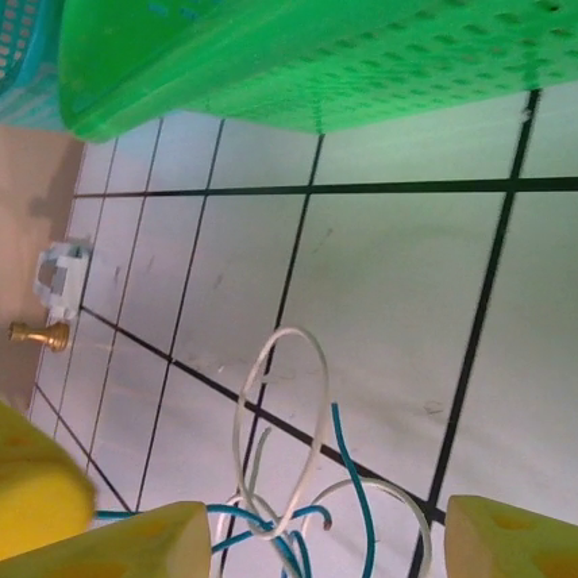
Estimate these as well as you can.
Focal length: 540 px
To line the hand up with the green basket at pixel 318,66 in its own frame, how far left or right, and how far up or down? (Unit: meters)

0.001 meters left, then 0.072 meters up

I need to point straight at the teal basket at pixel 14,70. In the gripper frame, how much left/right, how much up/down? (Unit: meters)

0.136 meters left, then 0.071 meters up

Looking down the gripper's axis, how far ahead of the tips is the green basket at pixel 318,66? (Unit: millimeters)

Roughly 75 millimeters

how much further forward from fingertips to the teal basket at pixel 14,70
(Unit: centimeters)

Roughly 19.5 centimeters

